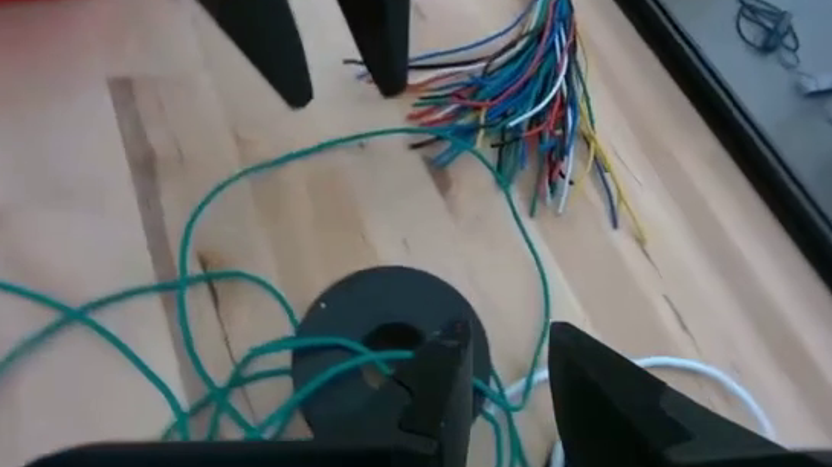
Query: does the gripper's pointing line pass within 2 centimeters of the small black spool
(yes/no)
Result: No.
Query: How far away from the viewer does the small black spool sit, in cm?
Result: 17.4
